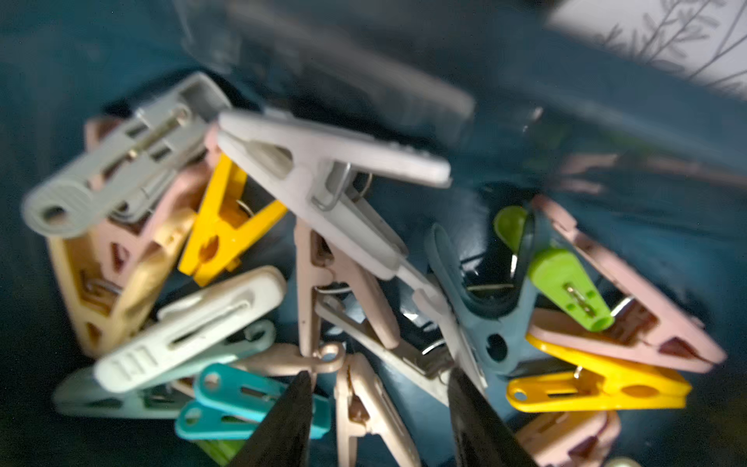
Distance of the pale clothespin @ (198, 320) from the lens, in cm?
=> I'd say 8.7 cm.
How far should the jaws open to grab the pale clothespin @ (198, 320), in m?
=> I'd put it at 0.018 m.
